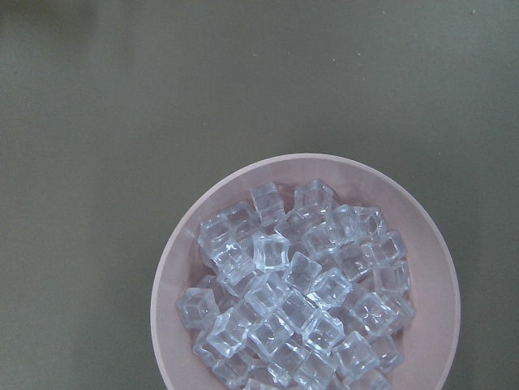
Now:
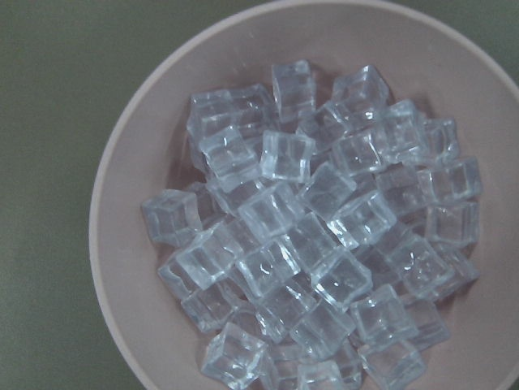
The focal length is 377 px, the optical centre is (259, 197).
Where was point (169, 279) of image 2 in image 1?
[201, 353]
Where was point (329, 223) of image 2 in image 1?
[308, 295]
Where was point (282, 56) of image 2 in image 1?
[257, 185]
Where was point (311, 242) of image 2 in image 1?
[298, 310]
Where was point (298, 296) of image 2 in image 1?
[294, 349]
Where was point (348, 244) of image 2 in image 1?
[323, 306]
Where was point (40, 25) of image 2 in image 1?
[65, 170]
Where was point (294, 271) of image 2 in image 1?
[290, 333]
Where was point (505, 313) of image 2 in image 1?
[435, 337]
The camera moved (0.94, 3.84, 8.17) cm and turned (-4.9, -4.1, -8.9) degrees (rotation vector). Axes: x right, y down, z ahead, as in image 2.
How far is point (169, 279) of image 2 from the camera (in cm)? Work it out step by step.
Same point in image 1: (201, 353)
Lens distortion: small
Corrected for the turn = (201, 353) rotated by (4.9, 4.1, 8.9) degrees = (210, 307)
Shift in x = 210 − 169 = 41 px
Pixels from centre = 210 − 259 = -49 px
Depth = (focal length × move right − pixels from centre × move ahead) ÷ shift = (377 × 0.94 − (-49) × 8.17) ÷ 41 = (354.38 − (-400.33)) ÷ 41 = 754.71 ÷ 41 = 18.4 cm
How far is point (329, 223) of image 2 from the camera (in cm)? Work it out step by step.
Same point in image 1: (308, 295)
Lens distortion: small
Corrected for the turn = (308, 295) rotated by (4.9, 4.1, 8.9) degrees = (321, 271)
Shift in y = 271 − 223 = 48 px
Pixels from centre = 271 − 197 = 74 px
Depth = (focal length × move down − pixels from centre × move ahead) ÷ shift = (377 × 3.84 − 74 × 8.17) ÷ 48 = (1447.68 − 604.58) ÷ 48 = 843.1 ÷ 48 = 17.6 cm
